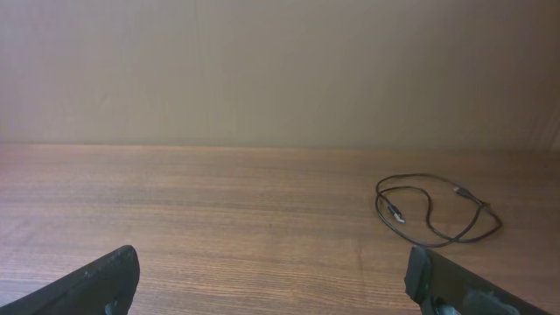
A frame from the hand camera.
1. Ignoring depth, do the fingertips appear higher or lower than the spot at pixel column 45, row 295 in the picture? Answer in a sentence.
The fingertips are higher in the picture.
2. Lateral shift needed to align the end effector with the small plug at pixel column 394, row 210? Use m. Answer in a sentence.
Lining my fingers up with the small plug at pixel column 394, row 210 takes a sideways move of 0.170 meters right.
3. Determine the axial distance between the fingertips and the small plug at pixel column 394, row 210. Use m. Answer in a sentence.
In the gripper's forward direction, the gap from the tips to the small plug at pixel column 394, row 210 measures 0.274 meters.
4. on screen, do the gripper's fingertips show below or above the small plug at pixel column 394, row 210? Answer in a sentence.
In the image, the gripper's fingertips are below the small plug at pixel column 394, row 210.
